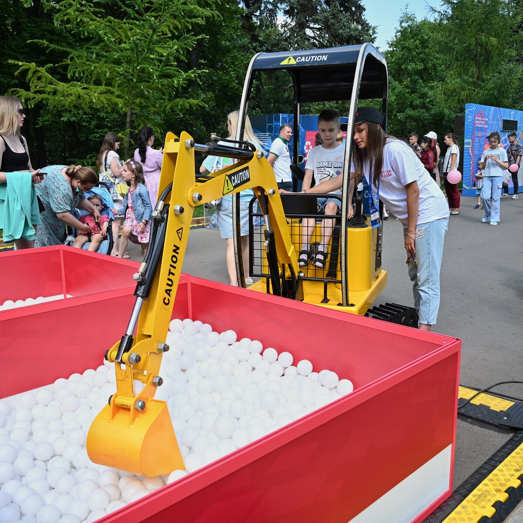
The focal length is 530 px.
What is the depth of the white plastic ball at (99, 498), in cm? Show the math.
Endpoints: (86, 500), (109, 500)
True span ~ 10.1 cm
Span in pixels = 109 - 86 = 23 px
Distance = focal length * true span / span in pixels = 530 * 10.1 / 23 = 232.7 cm
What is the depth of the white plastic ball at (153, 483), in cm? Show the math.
Endpoints: (142, 483), (164, 482)
True span ~ 10.1 cm
Span in pixels = sqrt((164 - 142)**2 + (483 - 482)**2) = 22 px
Distance = focal length * true span / span in pixels = 530 * 10.1 / 22 = 243.3 cm
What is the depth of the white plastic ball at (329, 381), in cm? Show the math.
Endpoints: (321, 376), (337, 384)
True span ~ 11.3 cm
Span in pixels = sqrt((337 - 321)**2 + (384 - 376)**2) = 18 px
Distance = focal length * true span / span in pixels = 530 * 11.3 / 18 = 332.7 cm
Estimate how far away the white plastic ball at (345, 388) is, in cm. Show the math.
Endpoints: (336, 387), (353, 387)
True span ~ 10.6 cm
Span in pixels = 353 - 336 = 17 px
Distance = focal length * true span / span in pixels = 530 * 10.6 / 17 = 330.5 cm
